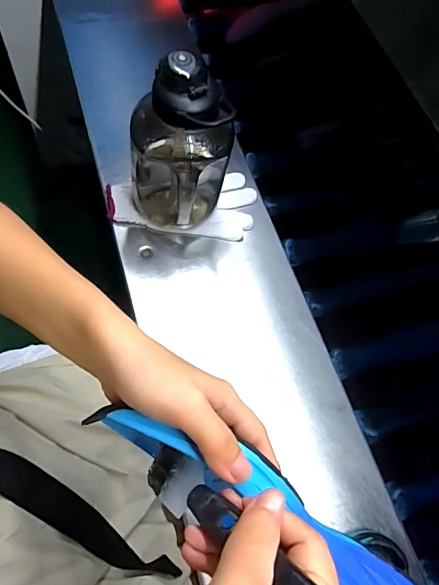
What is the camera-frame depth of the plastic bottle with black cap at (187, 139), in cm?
54.0
